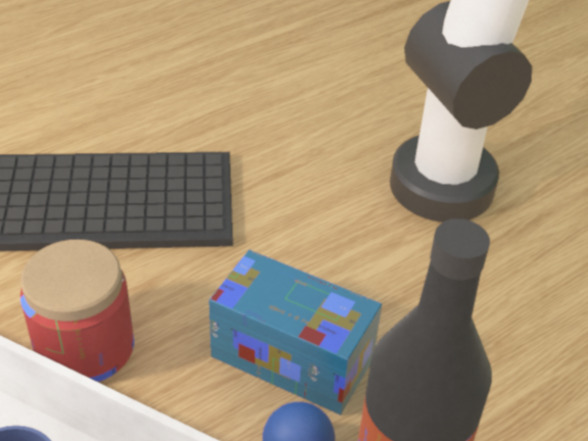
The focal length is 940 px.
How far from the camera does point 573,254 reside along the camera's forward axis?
0.925m

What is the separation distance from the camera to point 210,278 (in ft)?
2.897

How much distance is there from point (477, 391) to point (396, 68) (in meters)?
0.643

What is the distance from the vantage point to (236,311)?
75.6 centimetres

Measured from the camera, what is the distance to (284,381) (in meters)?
0.786

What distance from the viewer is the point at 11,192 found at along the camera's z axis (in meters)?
0.935

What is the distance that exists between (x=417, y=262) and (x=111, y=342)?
308 mm

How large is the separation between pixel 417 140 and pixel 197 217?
24.7 cm

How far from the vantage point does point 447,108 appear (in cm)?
85.5

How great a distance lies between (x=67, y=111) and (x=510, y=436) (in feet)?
1.951

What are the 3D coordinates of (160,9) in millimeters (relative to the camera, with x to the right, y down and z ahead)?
(-170, -269, 1211)

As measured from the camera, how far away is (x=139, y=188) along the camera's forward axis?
3.094 ft

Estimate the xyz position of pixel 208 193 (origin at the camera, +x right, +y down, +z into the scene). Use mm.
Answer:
(-85, -27, 942)

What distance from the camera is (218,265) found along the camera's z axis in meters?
0.895
